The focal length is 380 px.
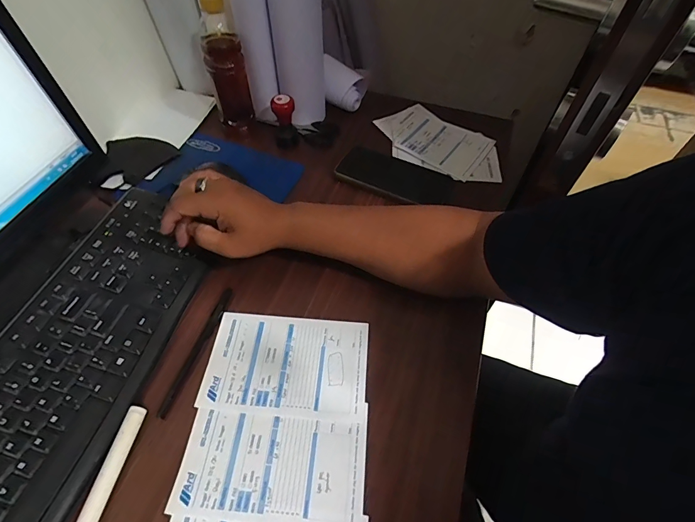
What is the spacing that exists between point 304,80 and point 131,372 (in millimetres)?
481

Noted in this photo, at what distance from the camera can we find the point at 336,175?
55.1 centimetres

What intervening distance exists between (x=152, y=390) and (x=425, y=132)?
0.529m

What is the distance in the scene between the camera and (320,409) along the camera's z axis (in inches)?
14.46

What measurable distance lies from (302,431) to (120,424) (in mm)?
167

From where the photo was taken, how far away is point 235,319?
1.381ft

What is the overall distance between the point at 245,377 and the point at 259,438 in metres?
0.062

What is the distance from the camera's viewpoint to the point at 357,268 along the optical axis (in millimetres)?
451

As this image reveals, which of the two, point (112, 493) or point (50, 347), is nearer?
point (112, 493)

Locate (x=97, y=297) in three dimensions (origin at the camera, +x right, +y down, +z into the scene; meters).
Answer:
(-0.270, 0.039, 0.405)

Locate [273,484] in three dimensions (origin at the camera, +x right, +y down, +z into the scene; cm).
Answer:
(-6.6, 19.7, 33.1)

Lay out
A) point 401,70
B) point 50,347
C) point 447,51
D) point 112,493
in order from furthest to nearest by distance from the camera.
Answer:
point 401,70 > point 447,51 > point 50,347 > point 112,493

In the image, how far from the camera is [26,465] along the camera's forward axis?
0.316 meters

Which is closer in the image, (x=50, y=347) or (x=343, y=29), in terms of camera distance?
(x=50, y=347)

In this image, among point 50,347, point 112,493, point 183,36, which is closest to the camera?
point 112,493

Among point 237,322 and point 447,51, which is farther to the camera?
point 447,51

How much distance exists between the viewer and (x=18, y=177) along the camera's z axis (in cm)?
37.8

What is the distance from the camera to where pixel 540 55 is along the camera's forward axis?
0.809 m

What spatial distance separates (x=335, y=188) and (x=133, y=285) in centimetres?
29.5

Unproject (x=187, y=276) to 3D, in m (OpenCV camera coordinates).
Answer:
(-0.185, 0.018, 0.433)

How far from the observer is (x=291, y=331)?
16.34 inches

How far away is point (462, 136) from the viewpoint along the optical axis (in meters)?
0.609

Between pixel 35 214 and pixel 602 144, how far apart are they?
26.97 inches
